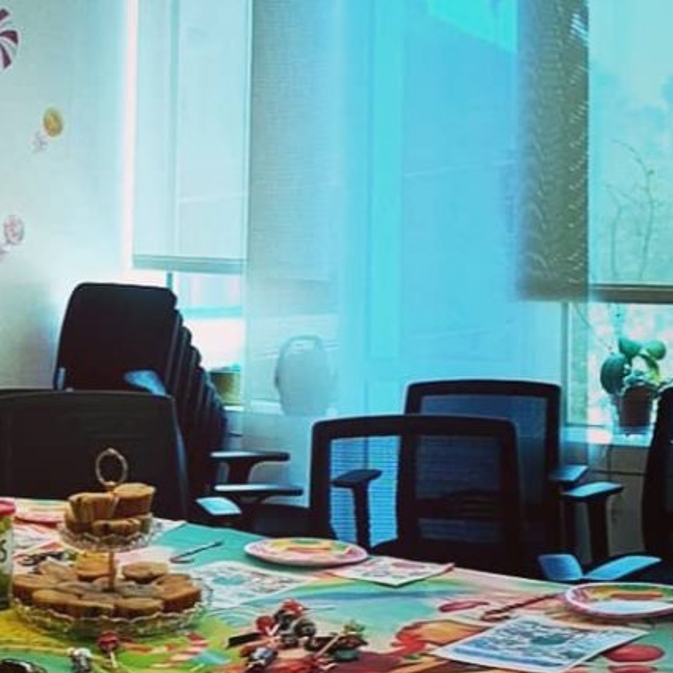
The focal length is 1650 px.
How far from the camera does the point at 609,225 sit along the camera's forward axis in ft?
17.4

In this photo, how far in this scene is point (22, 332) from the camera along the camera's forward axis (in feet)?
19.0

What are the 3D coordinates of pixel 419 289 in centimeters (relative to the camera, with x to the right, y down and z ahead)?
(27, -15, 544)

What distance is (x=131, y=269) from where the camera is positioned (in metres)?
6.29

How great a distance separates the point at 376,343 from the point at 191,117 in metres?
1.23

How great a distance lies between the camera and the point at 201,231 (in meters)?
6.12

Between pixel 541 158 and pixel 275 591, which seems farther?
pixel 541 158

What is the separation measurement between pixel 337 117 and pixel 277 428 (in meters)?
1.08

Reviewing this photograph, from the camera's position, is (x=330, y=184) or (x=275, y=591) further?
(x=330, y=184)

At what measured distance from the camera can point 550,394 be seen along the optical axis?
474 centimetres

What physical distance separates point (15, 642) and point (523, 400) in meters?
2.52

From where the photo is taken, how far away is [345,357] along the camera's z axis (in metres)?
5.59

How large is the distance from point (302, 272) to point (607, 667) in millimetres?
3387

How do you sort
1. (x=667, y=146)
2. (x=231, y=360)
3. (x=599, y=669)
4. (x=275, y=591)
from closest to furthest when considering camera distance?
(x=599, y=669) < (x=275, y=591) < (x=667, y=146) < (x=231, y=360)

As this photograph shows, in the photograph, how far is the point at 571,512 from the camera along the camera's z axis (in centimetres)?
484

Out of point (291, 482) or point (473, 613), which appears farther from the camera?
point (291, 482)

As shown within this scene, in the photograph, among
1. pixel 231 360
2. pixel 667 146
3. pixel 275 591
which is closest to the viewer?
pixel 275 591

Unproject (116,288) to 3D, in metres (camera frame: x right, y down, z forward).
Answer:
(-0.76, -0.17, 5.68)

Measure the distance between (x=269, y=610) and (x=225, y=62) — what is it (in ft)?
12.0

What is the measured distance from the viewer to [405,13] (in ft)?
18.0

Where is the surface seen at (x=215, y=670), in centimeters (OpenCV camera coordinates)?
(-17, 48, 233)

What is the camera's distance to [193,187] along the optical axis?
6143 millimetres

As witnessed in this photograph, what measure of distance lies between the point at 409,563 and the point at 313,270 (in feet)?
8.66
